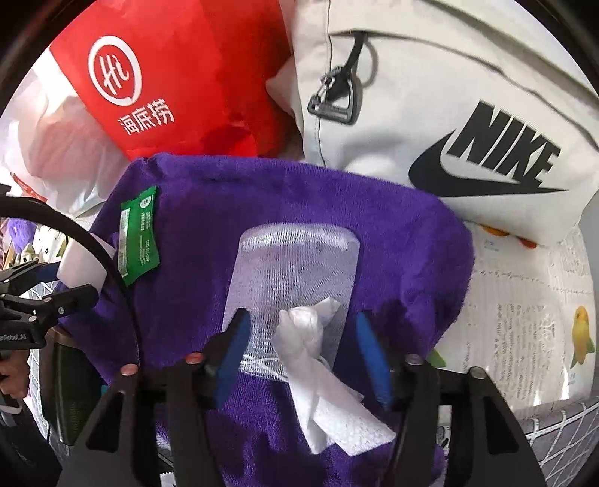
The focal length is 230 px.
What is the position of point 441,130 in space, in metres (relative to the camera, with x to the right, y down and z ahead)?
(0.080, -0.073, 0.103)

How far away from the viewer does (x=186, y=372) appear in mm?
66

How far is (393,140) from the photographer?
4.80 inches

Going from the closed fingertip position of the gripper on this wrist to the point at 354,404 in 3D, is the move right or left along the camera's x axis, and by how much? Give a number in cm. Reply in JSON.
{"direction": "right", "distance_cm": 2.3}

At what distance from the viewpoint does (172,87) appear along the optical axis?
0.121 meters

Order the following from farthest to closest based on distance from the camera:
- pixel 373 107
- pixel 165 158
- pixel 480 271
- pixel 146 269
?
pixel 165 158 > pixel 146 269 > pixel 480 271 > pixel 373 107

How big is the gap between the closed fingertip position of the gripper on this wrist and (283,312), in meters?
0.014

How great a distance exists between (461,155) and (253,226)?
15.8 centimetres

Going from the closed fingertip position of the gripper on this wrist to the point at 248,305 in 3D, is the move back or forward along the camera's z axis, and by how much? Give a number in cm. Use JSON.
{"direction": "forward", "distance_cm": 1.9}

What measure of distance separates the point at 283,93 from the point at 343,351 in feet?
0.660

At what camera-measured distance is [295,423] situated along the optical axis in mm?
112

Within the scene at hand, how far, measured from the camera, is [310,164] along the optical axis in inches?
6.34

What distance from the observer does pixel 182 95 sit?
0.129m

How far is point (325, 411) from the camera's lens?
0.096 m

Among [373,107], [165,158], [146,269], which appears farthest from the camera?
[165,158]

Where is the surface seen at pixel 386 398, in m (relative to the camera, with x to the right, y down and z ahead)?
(0.028, 0.050, 0.065)

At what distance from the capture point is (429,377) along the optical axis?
0.207 feet

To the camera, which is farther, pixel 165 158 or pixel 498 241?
pixel 165 158

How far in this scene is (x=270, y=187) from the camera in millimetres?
180

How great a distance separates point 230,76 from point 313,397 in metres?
0.207

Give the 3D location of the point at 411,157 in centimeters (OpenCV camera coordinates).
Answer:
(6.8, -6.1, 12.4)

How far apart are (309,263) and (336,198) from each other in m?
0.051

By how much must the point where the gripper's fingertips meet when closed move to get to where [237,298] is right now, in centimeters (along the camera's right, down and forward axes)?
(-4.7, -0.7, 2.4)

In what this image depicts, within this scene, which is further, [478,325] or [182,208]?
[182,208]

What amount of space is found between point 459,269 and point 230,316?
0.477 ft

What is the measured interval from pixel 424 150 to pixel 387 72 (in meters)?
0.053
